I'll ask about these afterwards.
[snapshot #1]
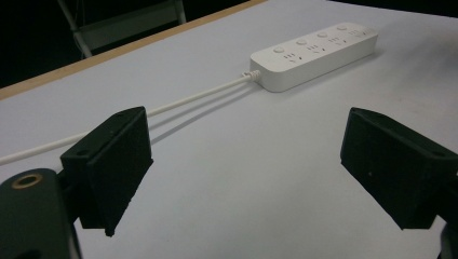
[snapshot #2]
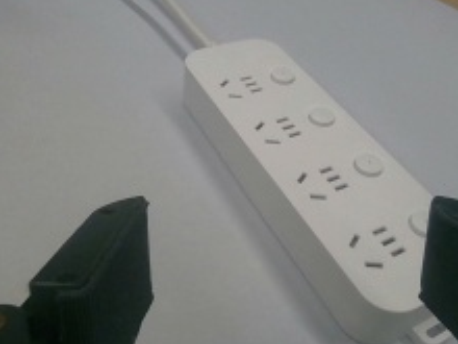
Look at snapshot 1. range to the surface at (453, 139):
23.0 cm
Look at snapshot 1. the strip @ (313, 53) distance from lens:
32.2 cm
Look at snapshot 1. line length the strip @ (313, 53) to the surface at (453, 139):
18.1 cm
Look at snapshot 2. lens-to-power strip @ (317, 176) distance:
22.3 cm
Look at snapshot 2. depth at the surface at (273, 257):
22.6 cm
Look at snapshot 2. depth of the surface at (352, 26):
40.4 cm
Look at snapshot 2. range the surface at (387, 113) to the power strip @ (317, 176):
12.6 cm
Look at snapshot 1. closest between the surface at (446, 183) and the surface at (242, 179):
The surface at (446, 183)
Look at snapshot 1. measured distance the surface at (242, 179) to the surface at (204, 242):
6.4 cm
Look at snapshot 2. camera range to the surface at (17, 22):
36.0 cm
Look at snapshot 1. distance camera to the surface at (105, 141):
7.1 cm
